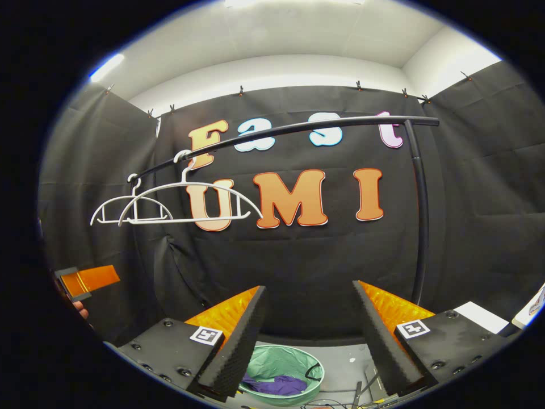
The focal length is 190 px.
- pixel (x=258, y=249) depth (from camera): 37.6 in
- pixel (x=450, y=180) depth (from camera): 28.4 in
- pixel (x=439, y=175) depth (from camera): 30.2 in
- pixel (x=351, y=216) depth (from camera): 34.0 in
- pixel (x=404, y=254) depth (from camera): 31.1 in
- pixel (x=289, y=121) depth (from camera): 37.9 in
